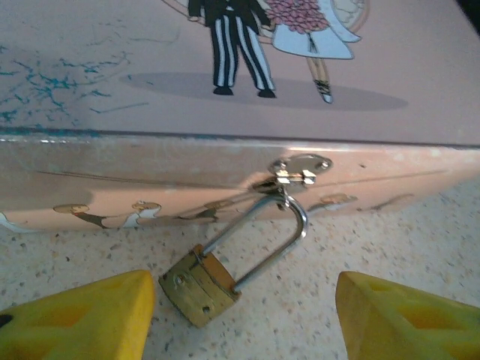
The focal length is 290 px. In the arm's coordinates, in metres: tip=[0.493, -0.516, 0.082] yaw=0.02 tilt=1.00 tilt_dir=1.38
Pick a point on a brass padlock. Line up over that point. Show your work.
Brass padlock: at (199, 288)
Going straight down, the gripper lands at: (218, 298)
Gap right in the picture ≈ -0.008 m
Gap up in the picture ≈ 0.004 m
Picture right, in the arm's axes = (cos(yaw), sin(yaw)) = (cos(0.02), sin(0.02)) = (1.000, 0.020)
Picture up, in the arm's axes = (-sin(yaw), cos(yaw)) = (-0.020, 1.000)
Move = gap right × picture right + gap up × picture up = -0.008 × (1.000, 0.020) + 0.004 × (-0.020, 1.000) = (-0.008, 0.004) m
Target = tip + move = (0.493, -0.516) + (-0.008, 0.004) = (0.485, -0.512) m
Distance to move = √((-0.008)² + 0.004²) = 0.009 m
Already lined up (within 0.02 m)? 0.009 < 0.02, so yes
